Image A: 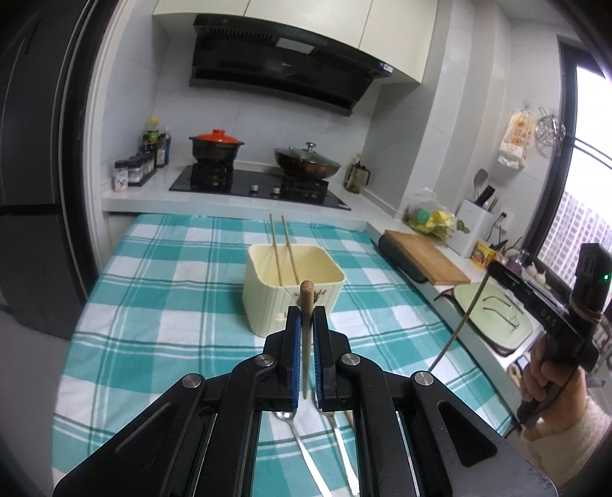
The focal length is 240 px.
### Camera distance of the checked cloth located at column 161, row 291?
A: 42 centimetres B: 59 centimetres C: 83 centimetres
A

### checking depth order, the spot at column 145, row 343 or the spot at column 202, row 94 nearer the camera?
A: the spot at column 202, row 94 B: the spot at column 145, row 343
B

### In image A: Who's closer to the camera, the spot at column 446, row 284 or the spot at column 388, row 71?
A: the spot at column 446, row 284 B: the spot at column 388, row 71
A

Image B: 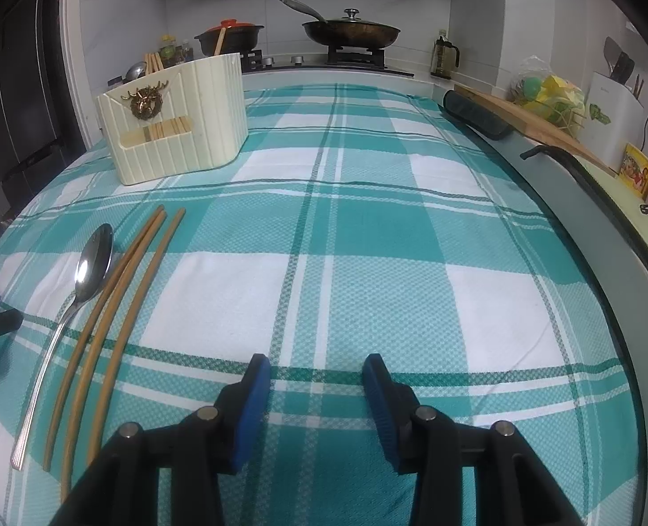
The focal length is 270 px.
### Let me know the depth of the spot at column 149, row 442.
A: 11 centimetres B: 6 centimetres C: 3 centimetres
B

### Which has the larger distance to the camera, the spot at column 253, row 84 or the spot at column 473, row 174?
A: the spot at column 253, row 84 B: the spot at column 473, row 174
A

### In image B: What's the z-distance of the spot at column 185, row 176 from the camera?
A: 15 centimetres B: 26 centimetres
B

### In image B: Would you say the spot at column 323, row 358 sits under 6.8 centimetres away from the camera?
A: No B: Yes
A

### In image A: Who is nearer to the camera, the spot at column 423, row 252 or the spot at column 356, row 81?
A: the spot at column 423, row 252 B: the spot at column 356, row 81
A

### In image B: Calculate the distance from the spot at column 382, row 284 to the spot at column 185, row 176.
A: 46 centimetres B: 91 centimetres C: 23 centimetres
C

